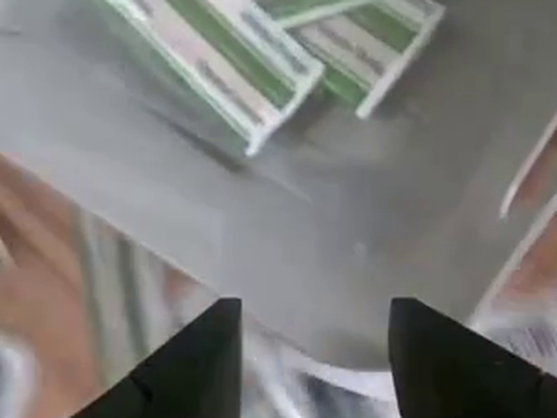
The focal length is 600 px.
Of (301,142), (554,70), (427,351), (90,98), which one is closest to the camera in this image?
(427,351)

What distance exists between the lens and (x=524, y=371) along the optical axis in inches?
2.96

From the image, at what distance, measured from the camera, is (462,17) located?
0.565 ft

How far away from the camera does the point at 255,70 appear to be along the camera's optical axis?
0.175 meters

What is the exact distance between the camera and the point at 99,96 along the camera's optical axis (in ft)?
0.689

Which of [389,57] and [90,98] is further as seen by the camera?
[90,98]

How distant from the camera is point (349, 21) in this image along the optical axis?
6.67 inches

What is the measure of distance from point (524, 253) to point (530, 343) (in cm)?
2.7

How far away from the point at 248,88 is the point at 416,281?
0.257 ft

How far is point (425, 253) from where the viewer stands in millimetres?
184

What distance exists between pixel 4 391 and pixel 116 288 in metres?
0.072

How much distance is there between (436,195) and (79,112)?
0.417 feet

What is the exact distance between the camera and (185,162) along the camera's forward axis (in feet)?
0.668

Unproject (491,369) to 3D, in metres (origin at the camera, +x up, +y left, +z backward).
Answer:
(-0.020, -0.027, -0.076)

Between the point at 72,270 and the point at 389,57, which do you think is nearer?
the point at 389,57

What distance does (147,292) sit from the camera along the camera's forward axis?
0.701 feet

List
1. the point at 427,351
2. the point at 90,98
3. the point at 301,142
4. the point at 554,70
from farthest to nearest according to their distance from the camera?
1. the point at 90,98
2. the point at 301,142
3. the point at 554,70
4. the point at 427,351

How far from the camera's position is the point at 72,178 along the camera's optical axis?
0.217m

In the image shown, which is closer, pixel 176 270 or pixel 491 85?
pixel 491 85

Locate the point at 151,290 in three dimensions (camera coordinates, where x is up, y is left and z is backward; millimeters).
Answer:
(-29, 46, -213)

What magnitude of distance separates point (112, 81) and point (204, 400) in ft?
0.530

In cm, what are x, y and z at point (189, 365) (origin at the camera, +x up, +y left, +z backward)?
(-2.0, 1.2, -7.7)
